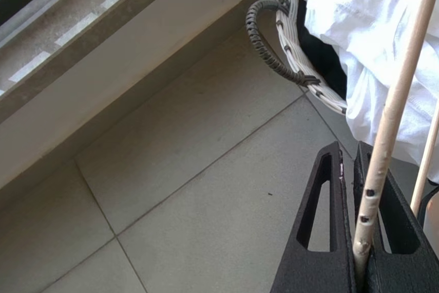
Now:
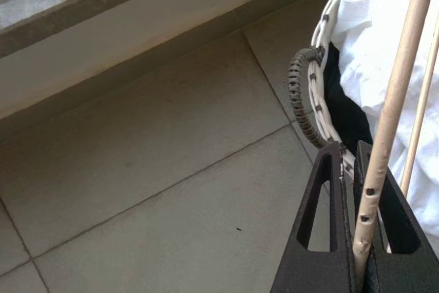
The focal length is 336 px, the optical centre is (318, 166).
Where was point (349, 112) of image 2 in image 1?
[320, 51]
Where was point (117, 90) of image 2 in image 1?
[161, 91]
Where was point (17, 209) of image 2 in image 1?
[102, 197]
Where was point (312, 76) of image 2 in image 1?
[279, 23]
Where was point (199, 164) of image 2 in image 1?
[231, 142]
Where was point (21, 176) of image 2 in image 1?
[101, 171]
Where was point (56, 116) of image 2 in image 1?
[120, 120]
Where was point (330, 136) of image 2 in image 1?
[299, 70]
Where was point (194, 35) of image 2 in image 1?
[212, 32]
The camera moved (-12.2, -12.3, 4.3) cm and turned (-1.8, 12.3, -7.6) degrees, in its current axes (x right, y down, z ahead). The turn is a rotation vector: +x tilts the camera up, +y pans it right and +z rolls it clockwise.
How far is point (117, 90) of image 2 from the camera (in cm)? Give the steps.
In image 1: (161, 91)
Lens distortion: small
Without the rotation = (161, 91) rotated by (1.8, -12.3, 7.6) degrees = (74, 40)
Shift in y = 40 - 90 = -50 px
Pixels from centre = 40 - 166 = -126 px
Depth = (focal length * move down - pixels from centre * move ahead) / shift = (336 * (-12.3) - (-126) * 4.3) / (-50) = (-4132.8 - (-541.8)) / (-50) = -3591 / (-50) = 71.8 cm
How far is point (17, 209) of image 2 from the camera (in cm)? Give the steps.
In image 1: (102, 197)
Lens distortion: small
Without the rotation = (102, 197) rotated by (1.8, -12.3, 7.6) degrees = (-20, 152)
Shift in y = 152 - 209 = -57 px
Pixels from centre = 152 - 166 = -14 px
Depth = (focal length * move down - pixels from centre * move ahead) / shift = (336 * (-12.3) - (-14) * 4.3) / (-57) = (-4132.8 - (-60.2)) / (-57) = -4072.6 / (-57) = 71.4 cm
